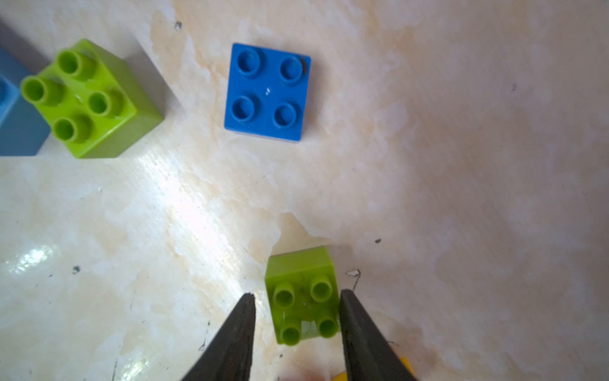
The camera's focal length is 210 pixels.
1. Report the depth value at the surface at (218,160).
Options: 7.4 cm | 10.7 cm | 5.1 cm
10.7 cm
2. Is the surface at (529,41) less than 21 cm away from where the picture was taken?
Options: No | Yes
Yes
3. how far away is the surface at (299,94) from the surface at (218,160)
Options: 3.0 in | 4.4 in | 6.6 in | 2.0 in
2.0 in
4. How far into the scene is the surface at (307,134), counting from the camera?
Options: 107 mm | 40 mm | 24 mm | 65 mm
107 mm
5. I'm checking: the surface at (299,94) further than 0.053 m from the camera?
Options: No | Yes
Yes
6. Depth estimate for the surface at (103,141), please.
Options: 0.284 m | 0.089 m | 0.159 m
0.089 m
